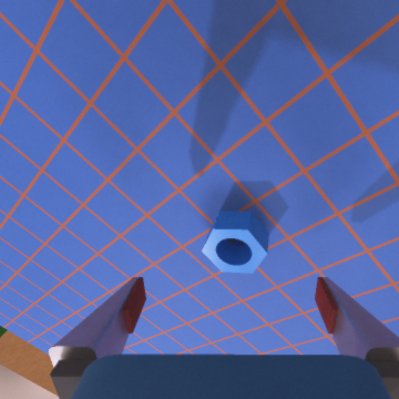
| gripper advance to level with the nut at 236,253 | 0.027 m. |
